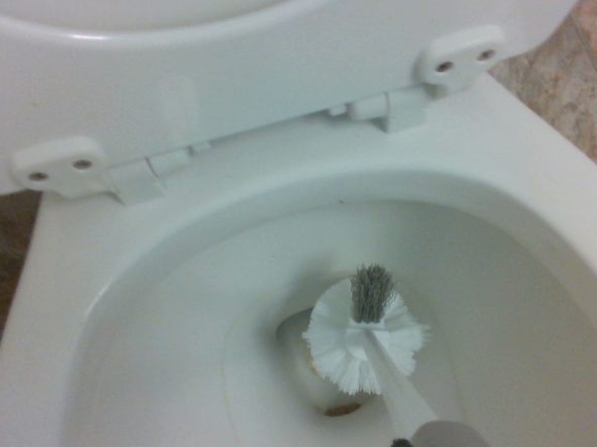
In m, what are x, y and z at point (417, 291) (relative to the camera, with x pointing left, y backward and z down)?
(-0.088, -0.455, 0.050)

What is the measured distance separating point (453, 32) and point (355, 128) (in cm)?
7.4

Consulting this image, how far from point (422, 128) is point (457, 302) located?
6.05 inches

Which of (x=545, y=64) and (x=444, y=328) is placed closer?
(x=444, y=328)

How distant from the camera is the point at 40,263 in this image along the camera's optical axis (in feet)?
0.965

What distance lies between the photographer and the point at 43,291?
11.37 inches

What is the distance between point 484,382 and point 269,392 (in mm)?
168

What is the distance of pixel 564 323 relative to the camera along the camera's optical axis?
33.1 cm

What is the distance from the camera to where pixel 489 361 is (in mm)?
407

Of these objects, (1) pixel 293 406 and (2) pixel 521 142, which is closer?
(2) pixel 521 142

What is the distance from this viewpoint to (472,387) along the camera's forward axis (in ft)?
1.402

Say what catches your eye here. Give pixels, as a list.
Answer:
- white brush [365, 334]

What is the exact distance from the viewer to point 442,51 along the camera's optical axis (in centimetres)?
26.0

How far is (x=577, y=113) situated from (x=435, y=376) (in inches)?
17.21

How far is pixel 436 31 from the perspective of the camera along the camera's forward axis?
0.256 meters

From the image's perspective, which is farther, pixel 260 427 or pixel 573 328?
pixel 260 427

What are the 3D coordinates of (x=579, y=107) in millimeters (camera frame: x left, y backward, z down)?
(-333, -737, -138)

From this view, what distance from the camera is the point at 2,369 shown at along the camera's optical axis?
0.277 m
